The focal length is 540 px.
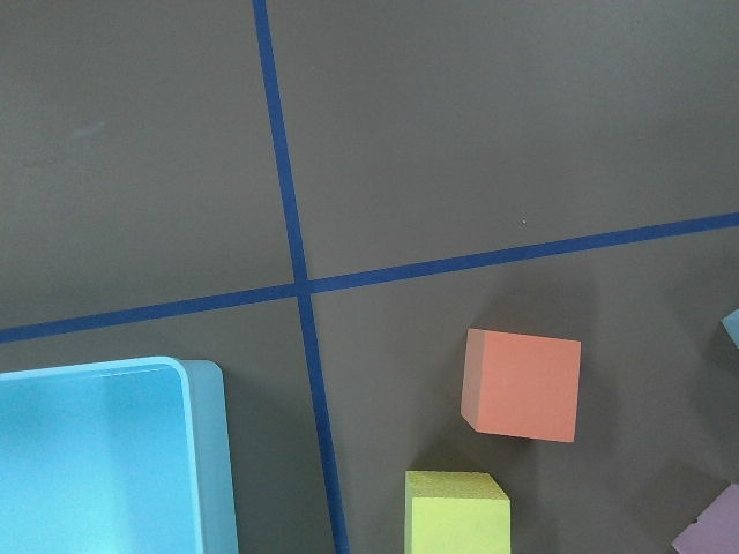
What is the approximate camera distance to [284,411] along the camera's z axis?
0.39 metres

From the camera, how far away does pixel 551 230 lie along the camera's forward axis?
39.4cm

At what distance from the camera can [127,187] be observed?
394 mm

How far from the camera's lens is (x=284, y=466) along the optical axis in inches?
15.08

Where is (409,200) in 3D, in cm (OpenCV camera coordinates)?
(2.9, -5.8, 39.5)

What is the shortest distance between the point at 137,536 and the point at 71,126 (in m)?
0.30

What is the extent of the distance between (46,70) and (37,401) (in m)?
0.24

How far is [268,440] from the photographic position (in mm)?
384

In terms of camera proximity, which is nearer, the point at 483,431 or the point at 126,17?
the point at 483,431

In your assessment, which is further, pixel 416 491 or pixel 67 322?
pixel 67 322

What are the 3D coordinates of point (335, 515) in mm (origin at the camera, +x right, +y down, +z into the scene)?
(-24, 168, 381)

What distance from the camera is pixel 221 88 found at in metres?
0.40

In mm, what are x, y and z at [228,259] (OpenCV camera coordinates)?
(-103, -15, 392)

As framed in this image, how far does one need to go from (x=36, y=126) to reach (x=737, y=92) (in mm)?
525

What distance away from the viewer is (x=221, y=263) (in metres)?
0.39

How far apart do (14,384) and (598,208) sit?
0.44m

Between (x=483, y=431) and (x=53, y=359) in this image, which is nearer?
(x=483, y=431)

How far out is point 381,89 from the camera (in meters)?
0.40

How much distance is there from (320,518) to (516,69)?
0.36 metres

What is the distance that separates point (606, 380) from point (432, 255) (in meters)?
0.15

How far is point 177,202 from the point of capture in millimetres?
394
